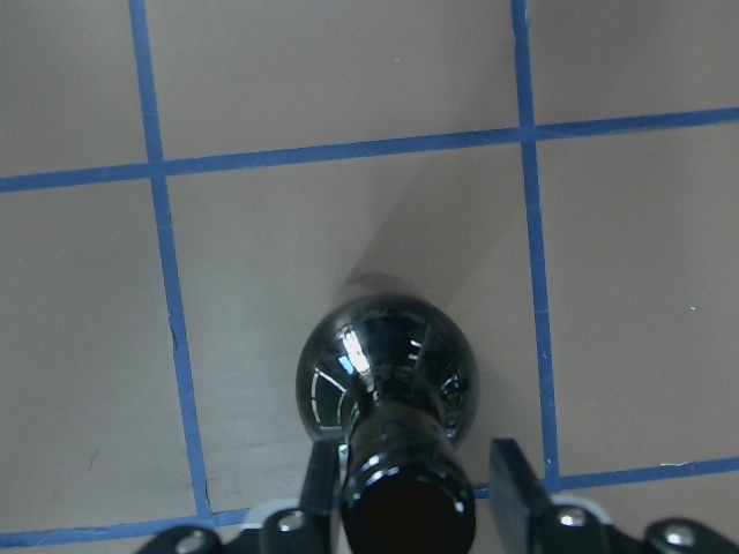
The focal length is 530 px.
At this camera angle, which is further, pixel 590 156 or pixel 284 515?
pixel 590 156

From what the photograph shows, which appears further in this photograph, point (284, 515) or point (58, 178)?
point (58, 178)

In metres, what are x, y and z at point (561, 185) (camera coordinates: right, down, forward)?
(0.123, -0.060, 0.350)

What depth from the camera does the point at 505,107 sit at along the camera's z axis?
0.345 metres

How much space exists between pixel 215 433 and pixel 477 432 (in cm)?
17.8

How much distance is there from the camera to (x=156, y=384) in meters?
0.357

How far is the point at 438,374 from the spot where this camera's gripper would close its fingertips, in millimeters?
48

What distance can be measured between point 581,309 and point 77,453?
353mm

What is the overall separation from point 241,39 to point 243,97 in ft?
0.117

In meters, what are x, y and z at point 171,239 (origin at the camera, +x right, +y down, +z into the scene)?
(-0.132, -0.024, 0.348)

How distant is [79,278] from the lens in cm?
34.9

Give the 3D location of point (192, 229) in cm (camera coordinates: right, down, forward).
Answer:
(-11.9, -3.1, 34.8)

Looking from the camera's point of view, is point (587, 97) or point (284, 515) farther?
point (587, 97)

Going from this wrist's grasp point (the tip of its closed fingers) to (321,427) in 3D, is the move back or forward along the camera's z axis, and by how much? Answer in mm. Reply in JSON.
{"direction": "forward", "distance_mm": 48}

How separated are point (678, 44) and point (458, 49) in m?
0.142

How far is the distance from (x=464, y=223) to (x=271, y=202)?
0.416 ft

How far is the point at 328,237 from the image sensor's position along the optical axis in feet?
1.149

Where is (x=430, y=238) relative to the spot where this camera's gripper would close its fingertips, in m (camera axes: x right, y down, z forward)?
(0.025, -0.083, 0.191)

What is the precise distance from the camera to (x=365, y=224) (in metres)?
0.350

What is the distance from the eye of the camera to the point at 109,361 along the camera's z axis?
35.5cm

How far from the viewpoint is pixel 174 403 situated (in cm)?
35.9

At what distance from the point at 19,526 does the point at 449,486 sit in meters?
0.375

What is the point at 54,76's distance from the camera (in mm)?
337

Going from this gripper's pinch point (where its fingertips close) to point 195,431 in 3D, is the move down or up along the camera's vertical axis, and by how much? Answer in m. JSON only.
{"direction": "down", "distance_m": 0.046}

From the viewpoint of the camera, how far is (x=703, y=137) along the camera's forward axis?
34.9 centimetres
